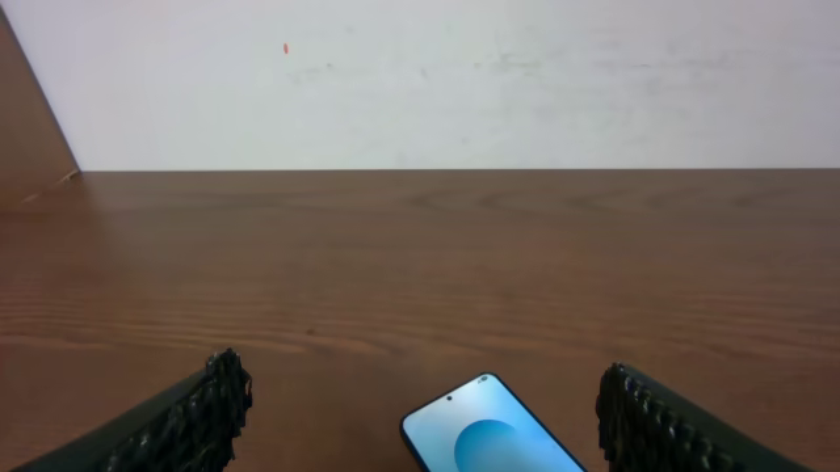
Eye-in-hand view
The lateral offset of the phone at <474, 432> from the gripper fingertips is 3.1cm to the right.
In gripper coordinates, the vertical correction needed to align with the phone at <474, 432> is 14.4cm down.
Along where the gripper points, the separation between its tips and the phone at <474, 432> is 10.5cm.
